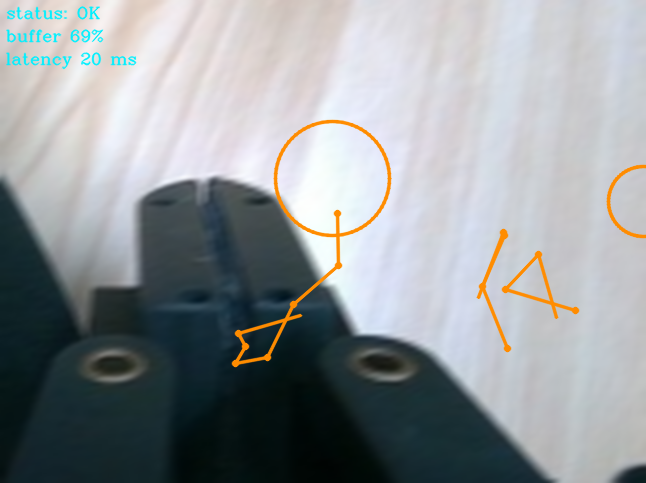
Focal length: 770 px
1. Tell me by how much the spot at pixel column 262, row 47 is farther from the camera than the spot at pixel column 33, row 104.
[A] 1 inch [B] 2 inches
[A] 1 inch
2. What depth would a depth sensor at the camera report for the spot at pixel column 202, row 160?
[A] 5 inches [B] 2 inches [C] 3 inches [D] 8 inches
[A] 5 inches
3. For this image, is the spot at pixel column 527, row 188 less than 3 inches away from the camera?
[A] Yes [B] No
[B] No
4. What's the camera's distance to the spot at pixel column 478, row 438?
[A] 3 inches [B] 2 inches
[A] 3 inches
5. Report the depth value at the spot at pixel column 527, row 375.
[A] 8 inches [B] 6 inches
[B] 6 inches
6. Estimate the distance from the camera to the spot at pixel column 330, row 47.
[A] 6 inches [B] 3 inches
[A] 6 inches
